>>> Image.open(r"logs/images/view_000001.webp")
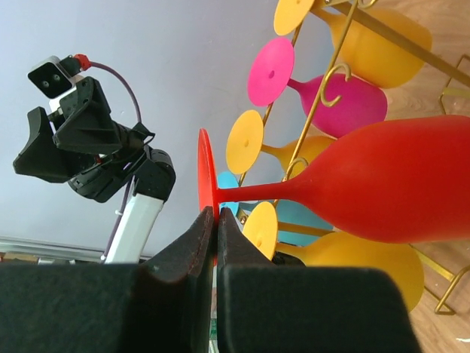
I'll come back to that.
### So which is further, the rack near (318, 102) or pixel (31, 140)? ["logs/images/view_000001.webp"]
pixel (31, 140)

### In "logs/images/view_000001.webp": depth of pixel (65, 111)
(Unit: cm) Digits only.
36.7

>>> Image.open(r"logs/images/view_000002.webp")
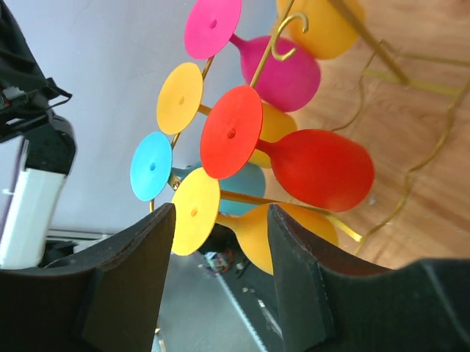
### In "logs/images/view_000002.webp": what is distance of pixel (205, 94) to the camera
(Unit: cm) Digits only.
82.5

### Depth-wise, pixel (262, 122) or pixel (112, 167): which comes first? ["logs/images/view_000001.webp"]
pixel (262, 122)

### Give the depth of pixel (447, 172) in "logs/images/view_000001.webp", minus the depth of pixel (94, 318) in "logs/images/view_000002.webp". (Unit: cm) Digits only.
7.6

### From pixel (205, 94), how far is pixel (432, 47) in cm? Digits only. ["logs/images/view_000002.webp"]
54.8

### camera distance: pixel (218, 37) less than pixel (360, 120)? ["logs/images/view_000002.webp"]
Yes.

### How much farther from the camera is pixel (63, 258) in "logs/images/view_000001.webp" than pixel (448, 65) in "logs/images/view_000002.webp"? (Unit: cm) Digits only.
40.3

